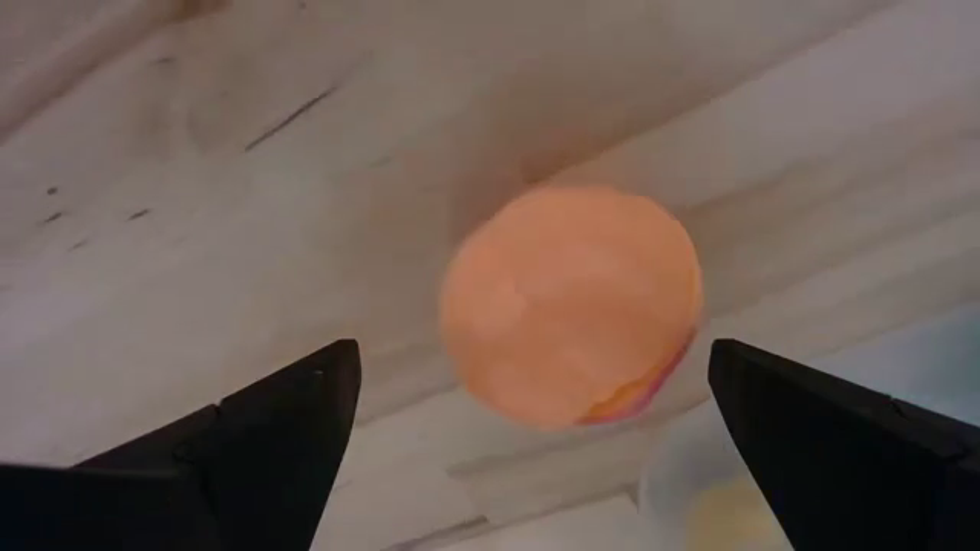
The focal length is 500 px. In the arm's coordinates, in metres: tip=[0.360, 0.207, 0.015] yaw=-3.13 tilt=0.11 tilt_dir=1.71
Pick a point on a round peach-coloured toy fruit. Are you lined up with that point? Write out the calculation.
Round peach-coloured toy fruit: at (570, 306)
Going straight down, the gripper lands at: (539, 366)
Gap right in the picture: about 0.003 m
Gap up in the picture: about 0.021 m
Picture right, in the arm's axes = (cos(yaw), sin(yaw)) = (cos(-3.13), sin(-3.13)) = (-1.000, -0.012)
Picture up, in the arm's axes = (-sin(yaw), cos(yaw)) = (0.012, -1.000)
Move = gap right * picture right + gap up * picture up = 0.003 * (-1.000, -0.012) + 0.021 * (0.012, -1.000) = (-0.003, -0.021) m
Goal = tip + move = (0.360, 0.207) + (-0.003, -0.021) = (0.357, 0.186) m
Length of the move = sqrt((-0.003)^2 + (-0.021)^2) = 0.021 m
Lined up (within 0.02 m)? 0.021 >= 0.02, so no
